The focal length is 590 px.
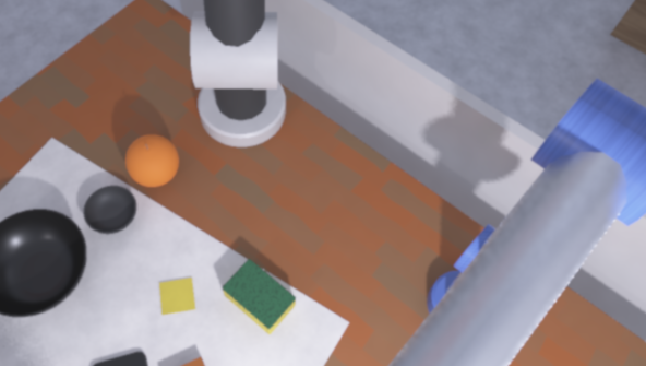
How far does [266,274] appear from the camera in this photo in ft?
2.655

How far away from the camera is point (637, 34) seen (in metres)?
1.960

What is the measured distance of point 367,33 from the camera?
2.994 feet

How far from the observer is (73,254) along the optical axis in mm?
829

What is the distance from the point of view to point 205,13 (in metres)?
0.778

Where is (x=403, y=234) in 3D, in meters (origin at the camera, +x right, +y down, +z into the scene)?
(0.118, 0.077, 0.894)

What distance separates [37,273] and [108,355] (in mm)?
164

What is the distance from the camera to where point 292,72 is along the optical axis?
1114 mm

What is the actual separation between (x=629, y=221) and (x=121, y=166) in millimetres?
744

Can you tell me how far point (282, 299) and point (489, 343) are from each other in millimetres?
505

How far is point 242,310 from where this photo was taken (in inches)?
31.90

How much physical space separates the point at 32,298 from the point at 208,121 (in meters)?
0.368

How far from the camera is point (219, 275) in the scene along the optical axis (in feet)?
2.762

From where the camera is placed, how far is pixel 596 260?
0.919 m

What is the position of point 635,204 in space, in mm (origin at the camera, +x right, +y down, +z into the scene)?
(179, 13, 357)

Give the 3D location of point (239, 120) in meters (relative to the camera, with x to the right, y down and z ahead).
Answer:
(-0.133, -0.098, 0.928)

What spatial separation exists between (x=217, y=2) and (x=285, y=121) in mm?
271
